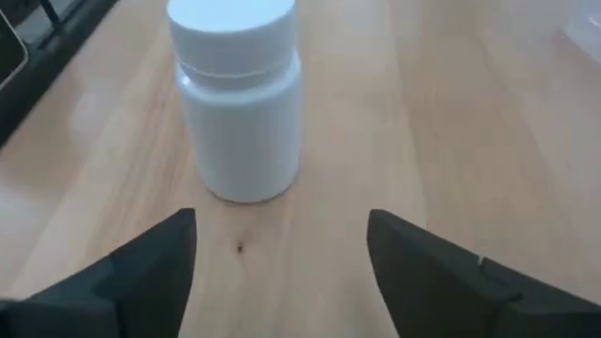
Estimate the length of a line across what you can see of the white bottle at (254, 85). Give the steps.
True size ≈ 3.5 cm
Endpoints: (182, 95), (300, 79)
Size in pixels = sqrt((300 - 182)^2 + (95 - 79)^2) = 119 px
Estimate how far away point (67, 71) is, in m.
0.214
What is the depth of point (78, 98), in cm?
19.5
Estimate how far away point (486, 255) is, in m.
0.120
